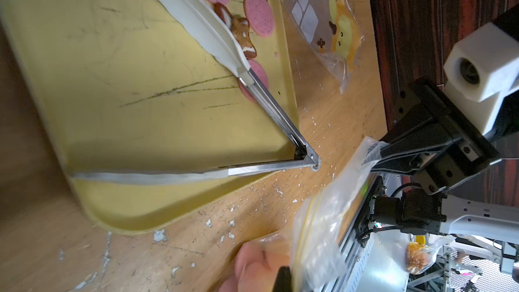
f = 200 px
**Determine the vertical component, in the gripper camera image, of the yellow tray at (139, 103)'s offset from the gripper's pointing line. Answer in meters. Format: JSON Use signs: + is down.**
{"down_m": -0.059}

**For alignment with the yellow tray, would you move the gripper left or right? Format: JSON**
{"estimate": "left"}

**Would the gripper still be short of the yellow tray after advancing 0.13m in the direction it points? Format: JSON**
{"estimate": false}

